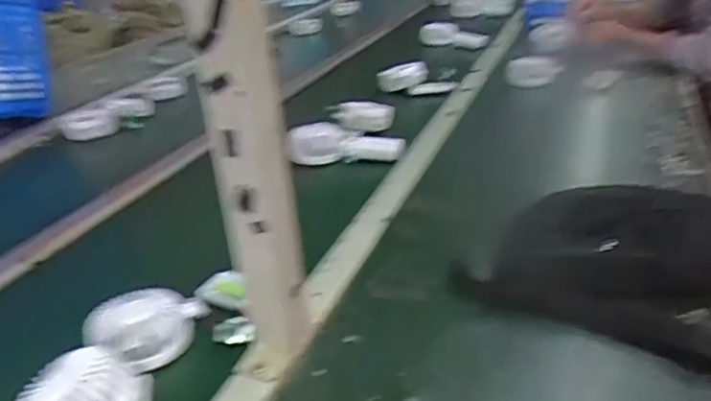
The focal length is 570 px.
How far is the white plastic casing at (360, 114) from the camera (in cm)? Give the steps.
Edge pixels: (326, 109), (395, 109)
Real span ≈ 12.8 cm
Span in pixels = 395 - 326 = 69 px
Depth = focal length * real span / span in pixels = 570 * 12.8 / 69 = 105.7 cm
